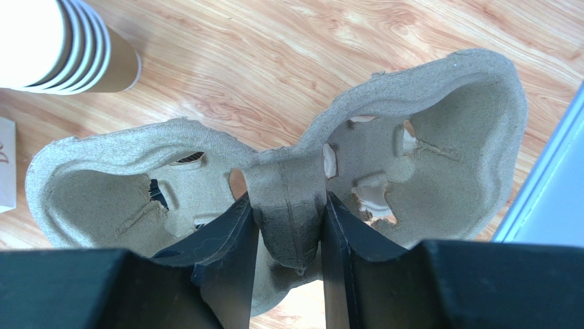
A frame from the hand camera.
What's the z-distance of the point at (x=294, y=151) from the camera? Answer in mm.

It's about 109 mm away.

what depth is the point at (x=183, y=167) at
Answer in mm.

Its depth is about 138 mm.

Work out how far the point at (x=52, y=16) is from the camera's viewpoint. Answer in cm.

Maybe 21.3 cm.

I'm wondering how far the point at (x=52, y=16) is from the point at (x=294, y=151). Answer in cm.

Just about 22.8 cm.

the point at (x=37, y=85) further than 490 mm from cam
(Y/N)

N

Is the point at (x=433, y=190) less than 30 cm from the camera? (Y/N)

Y

